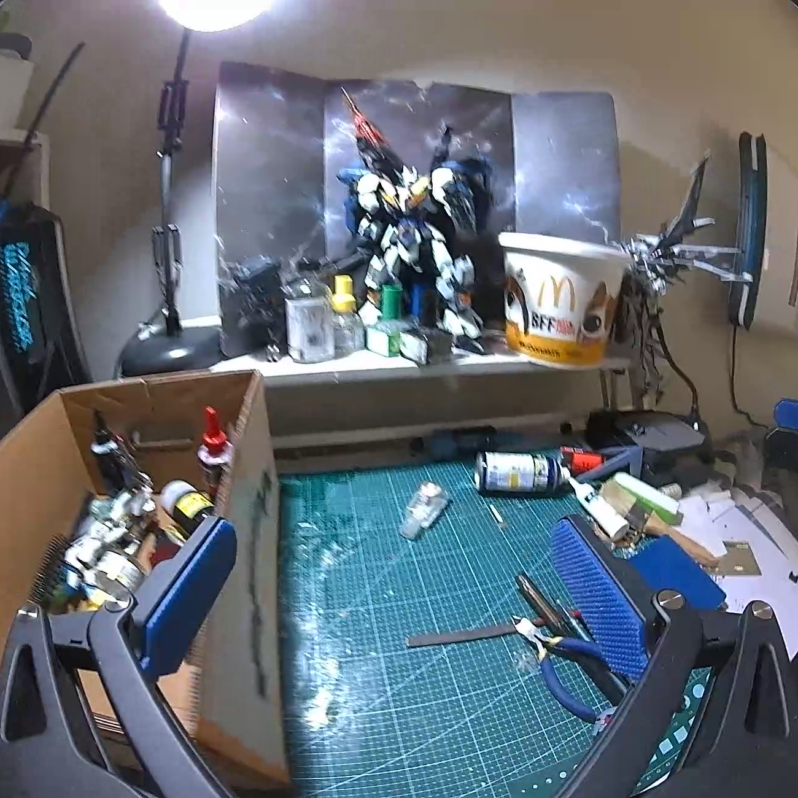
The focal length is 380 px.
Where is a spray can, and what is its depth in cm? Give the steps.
Location: (499, 472)
Edge pixels: (517, 493), (518, 453)
Span in pixels = √((518 - 517)² + (493 - 453)²) = 40 px
True span ≈ 4.6 cm
Distance = focal length · true span / span in pixels = 380 · 4.6 / 40 = 43.7 cm
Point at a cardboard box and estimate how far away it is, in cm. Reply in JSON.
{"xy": [223, 713], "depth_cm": 10.6}
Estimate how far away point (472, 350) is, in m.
0.45
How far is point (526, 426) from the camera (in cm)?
55.2
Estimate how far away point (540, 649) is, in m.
0.24
